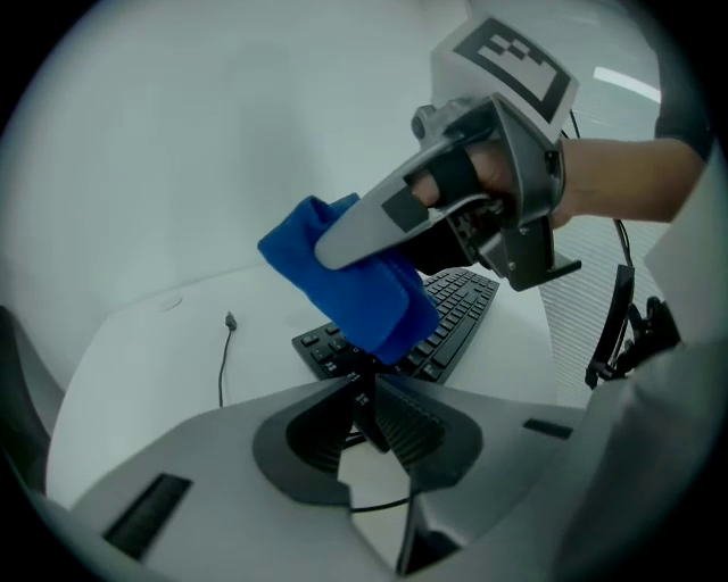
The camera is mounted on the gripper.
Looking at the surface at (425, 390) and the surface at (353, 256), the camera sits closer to the surface at (425, 390).
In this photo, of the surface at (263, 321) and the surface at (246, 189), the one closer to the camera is the surface at (263, 321).
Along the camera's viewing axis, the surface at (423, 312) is 13.7 cm out.
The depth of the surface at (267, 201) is 36.6 cm.
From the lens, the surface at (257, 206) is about 35.4 cm away.
